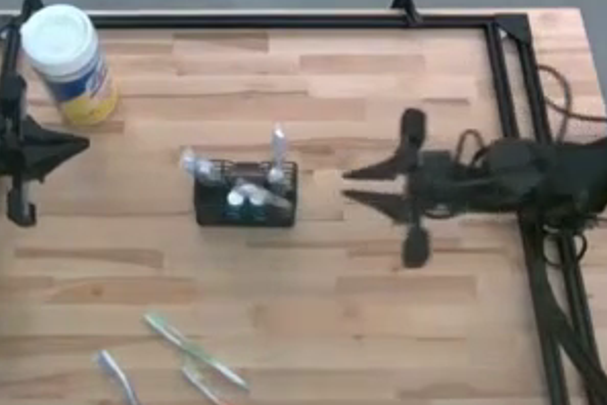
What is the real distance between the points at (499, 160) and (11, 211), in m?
0.549
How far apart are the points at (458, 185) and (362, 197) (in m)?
0.112
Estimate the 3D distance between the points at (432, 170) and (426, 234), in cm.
8.0
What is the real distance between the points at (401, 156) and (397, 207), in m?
0.065
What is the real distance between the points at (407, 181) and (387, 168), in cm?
3.1
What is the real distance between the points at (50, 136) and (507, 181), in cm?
53.3
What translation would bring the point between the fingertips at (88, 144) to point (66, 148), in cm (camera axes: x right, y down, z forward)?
-2.5, 0.4, -1.4
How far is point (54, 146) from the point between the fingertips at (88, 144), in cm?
4.5
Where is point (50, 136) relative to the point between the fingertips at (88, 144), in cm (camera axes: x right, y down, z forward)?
-4.5, -1.1, -1.3
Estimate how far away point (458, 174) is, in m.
0.770
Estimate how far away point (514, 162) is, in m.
0.696
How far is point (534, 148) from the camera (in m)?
0.704
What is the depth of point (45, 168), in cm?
81.8
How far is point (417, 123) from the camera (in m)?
0.794
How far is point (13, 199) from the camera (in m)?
0.757
